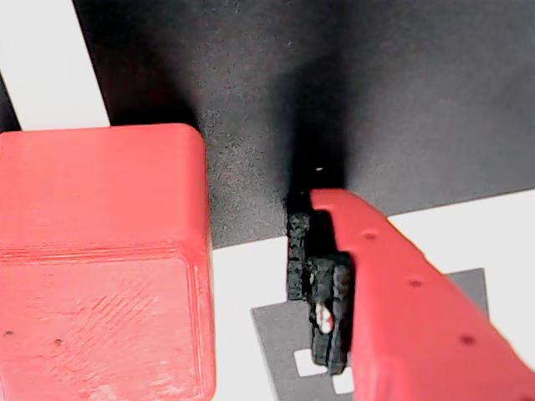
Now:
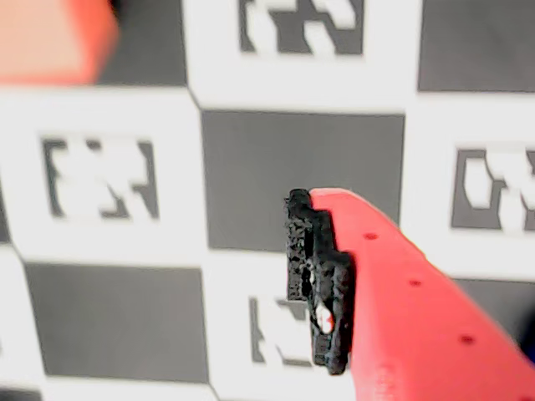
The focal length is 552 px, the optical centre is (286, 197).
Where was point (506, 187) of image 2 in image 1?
out of view
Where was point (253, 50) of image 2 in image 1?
out of view
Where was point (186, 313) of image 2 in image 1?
out of view
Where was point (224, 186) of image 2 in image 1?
out of view
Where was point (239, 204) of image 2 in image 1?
out of view
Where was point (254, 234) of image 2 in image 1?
out of view
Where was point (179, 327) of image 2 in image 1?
out of view
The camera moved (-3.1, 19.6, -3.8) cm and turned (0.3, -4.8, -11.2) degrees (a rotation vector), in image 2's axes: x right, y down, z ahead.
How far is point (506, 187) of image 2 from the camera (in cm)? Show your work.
In image 1: out of view, so can't triangulate
Depth by eye ≈ 20.0 cm
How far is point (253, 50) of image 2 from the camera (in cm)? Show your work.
In image 1: out of view, so can't triangulate
Depth by eye ≈ 18.9 cm
